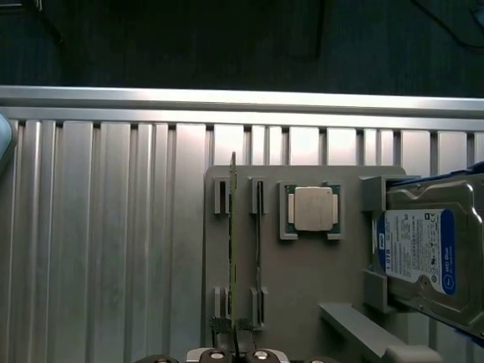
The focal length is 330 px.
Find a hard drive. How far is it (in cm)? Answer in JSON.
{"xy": [427, 236], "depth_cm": 24.6}
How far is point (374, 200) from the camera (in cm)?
31.4
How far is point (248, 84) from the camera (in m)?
1.237
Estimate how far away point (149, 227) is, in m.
0.342
